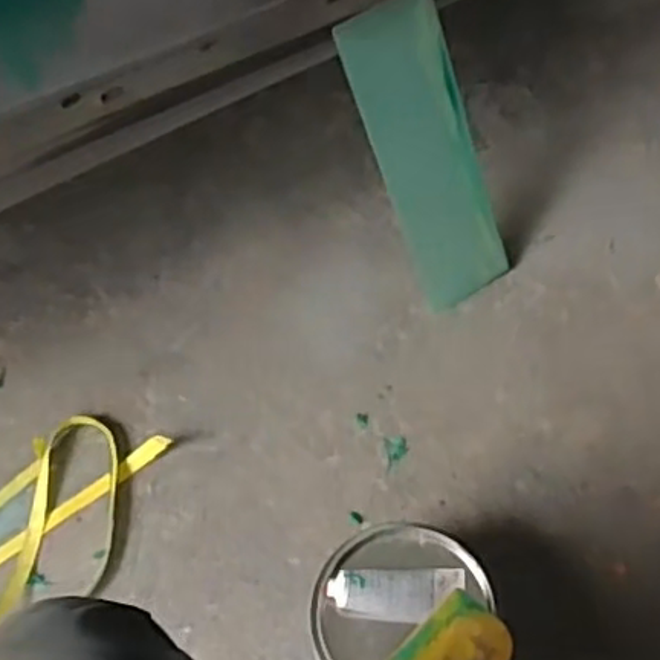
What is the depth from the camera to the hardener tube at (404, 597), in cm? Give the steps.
Edges: (324, 591), (466, 589)
Actual size across the view ≈ 11.3 cm
Size in pixels = √((466 - 324)² + (591 - 589)²) = 142 px
Focal length ≈ 920 px
Depth = focal length × actual size / size in pixels = 920 × 11.3 / 142 = 73.2 cm
